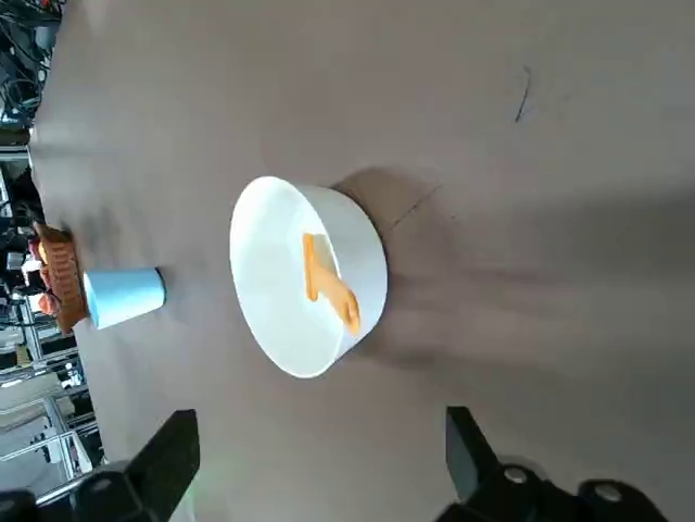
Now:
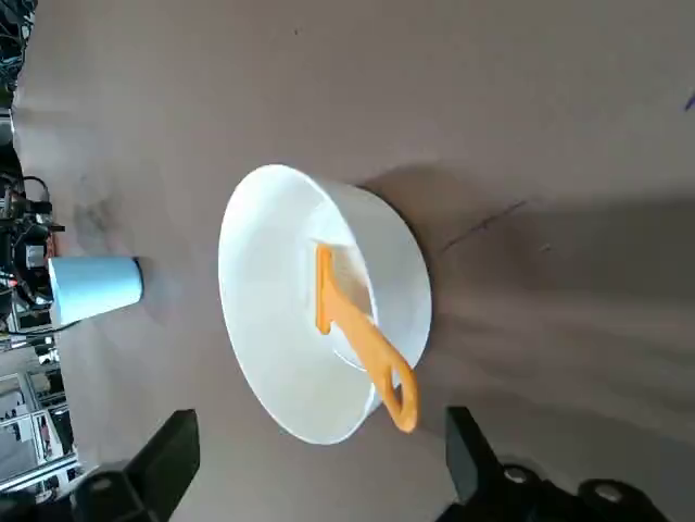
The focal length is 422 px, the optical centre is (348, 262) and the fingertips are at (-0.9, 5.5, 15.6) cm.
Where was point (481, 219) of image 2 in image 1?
[414, 201]
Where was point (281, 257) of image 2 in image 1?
[278, 248]
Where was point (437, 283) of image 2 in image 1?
[389, 255]
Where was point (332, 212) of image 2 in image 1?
[312, 209]
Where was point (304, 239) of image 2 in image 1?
[294, 233]
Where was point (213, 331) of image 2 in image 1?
[229, 322]
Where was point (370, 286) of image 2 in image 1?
[334, 254]
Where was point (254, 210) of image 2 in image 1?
[254, 213]
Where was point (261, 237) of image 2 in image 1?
[261, 234]
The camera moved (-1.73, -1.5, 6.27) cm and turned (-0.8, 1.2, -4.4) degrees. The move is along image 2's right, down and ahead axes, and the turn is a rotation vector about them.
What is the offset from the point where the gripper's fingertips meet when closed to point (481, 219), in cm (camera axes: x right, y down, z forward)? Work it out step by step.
Match in image 1: (414, 201)
Lens distortion: small
With the camera's turn undone = (414, 201) rotated by (0.8, -1.2, 4.4) degrees = (410, 200)
Parallax in x = 410 − 481 = -71 px
Pixels from centre = 410 − 348 = 62 px
Depth = (focal length × move right − pixels from centre × move ahead) / parallax = (422 × (-1.73) − 62 × 6.27) / (-71) = (-730.06 − 388.74) / (-71) = -1118.8 / (-71) = 15.8 cm
Right of the camera = (x − centre x) × depth / focal length = (481 − 348) × 15.8 / 422 = 5.0 cm
Down from the camera = (y − centre y) × depth / focal length = (219 − 262) × 15.8 / 422 = -1.6 cm
Offset = (right, down, depth) − fingertips = (5.0, -1.6, 15.8) − (-0.9, 5.5, 15.6) = (5.9, -7.1, 0.2) cm
Would closing now pinch that exact spot? no
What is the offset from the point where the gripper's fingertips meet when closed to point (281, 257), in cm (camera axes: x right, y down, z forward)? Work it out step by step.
Match in image 1: (278, 248)
Lens distortion: small
With the camera's turn undone = (278, 248) rotated by (0.8, -1.2, 4.4) degrees = (270, 236)
Parallax in y = 236 − 257 = -21 px
Pixels from centre = 236 − 262 = -26 px
Depth = (focal length × move down − pixels from centre × move ahead) / parallax = (422 × (-1.5) − (-26) × 6.27) / (-21) = (-633 − (-163.02)) / (-21) = -469.98 / (-21) = 22.4 cm
Right of the camera = (x − centre x) × depth / focal length = (281 − 348) × 22.4 / 422 = -3.6 cm
Down from the camera = (y − centre y) × depth / focal length = (257 − 262) × 22.4 / 422 = -0.3 cm
Offset = (right, down, depth) − fingertips = (-3.6, -0.3, 22.4) − (-0.9, 5.5, 15.6) = (-2.7, -5.8, 6.8) cm
Would closing now pinch that exact spot? no
